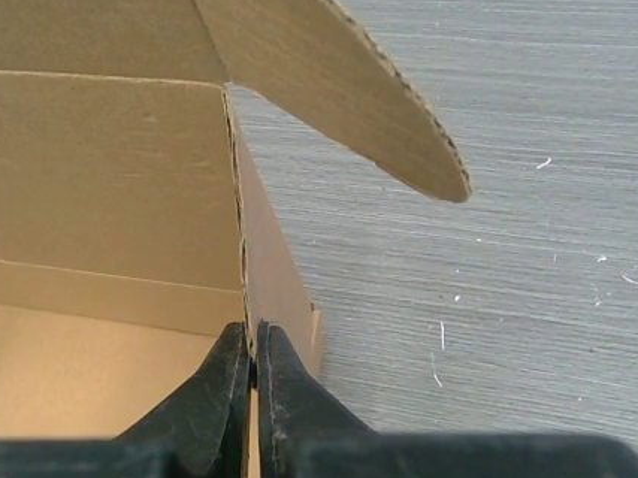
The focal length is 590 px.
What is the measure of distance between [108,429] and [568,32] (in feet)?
1.358

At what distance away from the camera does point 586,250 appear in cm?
35.9

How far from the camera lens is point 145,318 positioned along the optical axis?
328 mm

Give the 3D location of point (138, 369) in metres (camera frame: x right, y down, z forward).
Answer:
(-0.106, 0.077, 0.333)

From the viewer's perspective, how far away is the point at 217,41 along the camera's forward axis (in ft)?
0.361

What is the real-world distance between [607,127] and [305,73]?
350mm

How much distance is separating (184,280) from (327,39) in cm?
17.3

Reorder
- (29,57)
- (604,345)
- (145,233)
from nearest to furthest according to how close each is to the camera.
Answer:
(29,57)
(145,233)
(604,345)

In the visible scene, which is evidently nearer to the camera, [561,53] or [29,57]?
[29,57]

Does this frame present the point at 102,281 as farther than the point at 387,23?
No

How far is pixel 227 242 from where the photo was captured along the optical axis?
20.8cm

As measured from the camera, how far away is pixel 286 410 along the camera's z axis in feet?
0.290

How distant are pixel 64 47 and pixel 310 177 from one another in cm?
28.2

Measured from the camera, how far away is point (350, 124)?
0.388 feet

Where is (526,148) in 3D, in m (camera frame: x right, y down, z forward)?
(0.134, -0.058, 0.398)

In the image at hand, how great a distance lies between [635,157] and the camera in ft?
1.276

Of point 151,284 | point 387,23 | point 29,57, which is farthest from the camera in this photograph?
point 387,23

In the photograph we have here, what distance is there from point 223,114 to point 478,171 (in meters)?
0.286

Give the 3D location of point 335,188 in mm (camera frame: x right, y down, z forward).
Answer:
(10, -33, 392)

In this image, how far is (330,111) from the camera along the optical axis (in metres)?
0.116

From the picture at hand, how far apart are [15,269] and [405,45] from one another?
1.047ft

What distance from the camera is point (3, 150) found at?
170 mm

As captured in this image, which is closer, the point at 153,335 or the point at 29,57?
the point at 29,57
